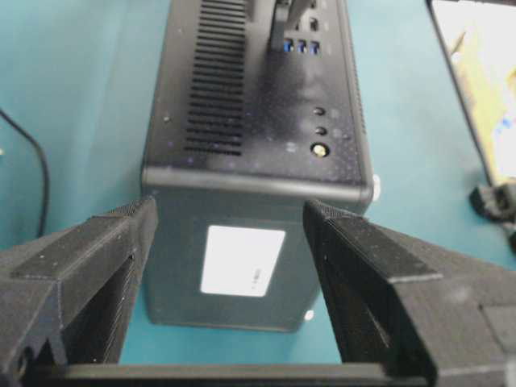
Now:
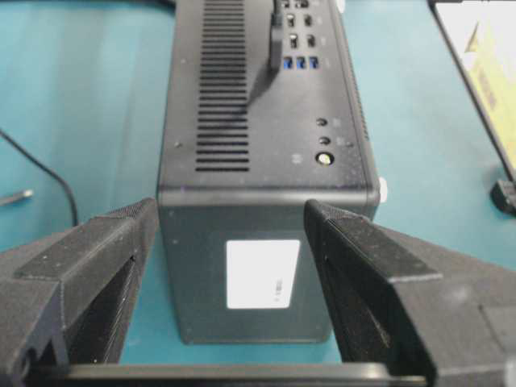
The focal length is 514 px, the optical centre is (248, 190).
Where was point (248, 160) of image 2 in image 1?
[241, 144]
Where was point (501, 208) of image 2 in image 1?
[479, 212]
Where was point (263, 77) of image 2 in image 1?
[262, 57]
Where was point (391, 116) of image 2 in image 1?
[379, 109]
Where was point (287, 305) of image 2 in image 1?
[263, 294]
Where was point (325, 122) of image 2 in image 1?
[323, 112]
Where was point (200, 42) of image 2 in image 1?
[198, 12]
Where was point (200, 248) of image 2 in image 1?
[181, 231]
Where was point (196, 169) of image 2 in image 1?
[184, 148]
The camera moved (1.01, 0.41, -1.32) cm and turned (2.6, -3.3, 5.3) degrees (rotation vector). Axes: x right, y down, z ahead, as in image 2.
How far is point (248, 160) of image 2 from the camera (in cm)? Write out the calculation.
Match in image 1: (241, 144)
Lens distortion: small
With the camera's turn undone = (241, 144) rotated by (-2.6, 3.3, -5.3) degrees = (267, 167)
Disparity in x = 267 - 248 = 19 px
Pixels from centre = 267 - 248 = 19 px
Depth = (focal length * move right - pixels from centre * move ahead) / disparity = (514 * 1.01 - 19 * (-1.32)) / 19 = (519.14 - (-25.08)) / 19 = 544.22 / 19 = 28.6 cm
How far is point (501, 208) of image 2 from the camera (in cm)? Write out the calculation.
Match in image 1: (479, 212)
Lens distortion: small
With the camera's turn undone = (479, 212) rotated by (-2.6, 3.3, -5.3) degrees = (518, 213)
Disparity in x = 518 - 501 = 17 px
Pixels from centre = 518 - 248 = 270 px
Depth = (focal length * move right - pixels from centre * move ahead) / disparity = (514 * 1.01 - 270 * (-1.32)) / 17 = (519.14 - (-356.4)) / 17 = 875.54 / 17 = 51.5 cm
